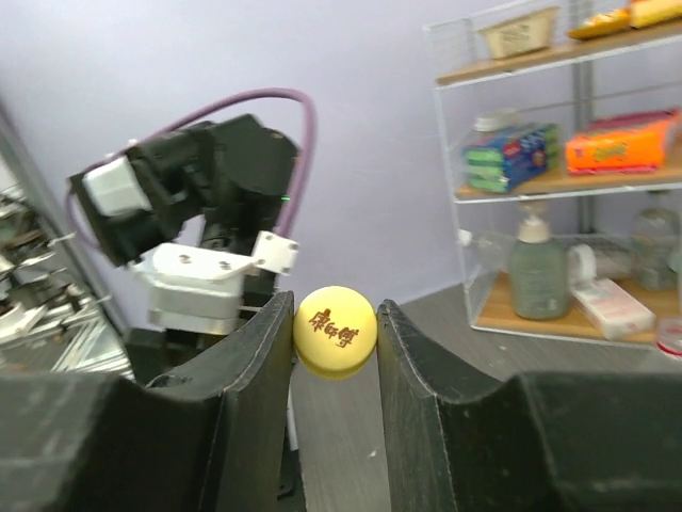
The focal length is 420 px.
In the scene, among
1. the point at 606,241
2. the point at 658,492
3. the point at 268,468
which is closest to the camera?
the point at 658,492

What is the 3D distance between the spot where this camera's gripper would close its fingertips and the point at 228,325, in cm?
8.3

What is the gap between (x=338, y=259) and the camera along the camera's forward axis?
870 millimetres

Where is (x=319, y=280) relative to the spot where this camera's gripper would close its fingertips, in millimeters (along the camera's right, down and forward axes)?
(-47, 33, 730)

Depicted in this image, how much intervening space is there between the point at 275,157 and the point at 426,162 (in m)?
0.609

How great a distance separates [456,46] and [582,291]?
47.9 centimetres

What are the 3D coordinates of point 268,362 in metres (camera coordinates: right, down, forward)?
(-0.017, 0.024, 0.095)

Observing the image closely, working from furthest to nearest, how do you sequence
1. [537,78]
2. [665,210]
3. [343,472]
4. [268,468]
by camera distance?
1. [537,78]
2. [665,210]
3. [343,472]
4. [268,468]

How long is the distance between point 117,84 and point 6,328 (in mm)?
915

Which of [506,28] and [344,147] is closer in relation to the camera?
[506,28]

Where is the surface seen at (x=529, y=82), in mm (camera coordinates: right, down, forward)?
(360, -334, 799)

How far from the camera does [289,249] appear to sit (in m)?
0.214

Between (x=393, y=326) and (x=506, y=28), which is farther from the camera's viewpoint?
(x=506, y=28)

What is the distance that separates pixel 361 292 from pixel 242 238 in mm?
639

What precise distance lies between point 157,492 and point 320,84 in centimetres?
76.6

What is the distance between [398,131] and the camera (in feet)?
2.598

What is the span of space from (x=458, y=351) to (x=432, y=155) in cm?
37.9

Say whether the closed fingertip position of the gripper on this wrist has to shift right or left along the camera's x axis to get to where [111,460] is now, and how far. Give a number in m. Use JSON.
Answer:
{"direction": "left", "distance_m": 0.019}

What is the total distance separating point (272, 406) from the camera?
3.99 inches

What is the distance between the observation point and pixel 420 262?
903 millimetres

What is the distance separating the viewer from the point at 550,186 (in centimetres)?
56.0

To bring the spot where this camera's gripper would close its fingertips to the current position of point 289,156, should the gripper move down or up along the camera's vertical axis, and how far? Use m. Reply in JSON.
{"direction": "up", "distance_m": 0.082}

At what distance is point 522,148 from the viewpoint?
572 mm

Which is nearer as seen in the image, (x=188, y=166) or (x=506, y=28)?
(x=188, y=166)

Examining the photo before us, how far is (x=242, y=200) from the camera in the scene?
0.840ft

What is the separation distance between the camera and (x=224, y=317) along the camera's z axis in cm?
20.5

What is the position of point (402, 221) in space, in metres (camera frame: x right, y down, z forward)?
(0.123, -0.071, 0.862)
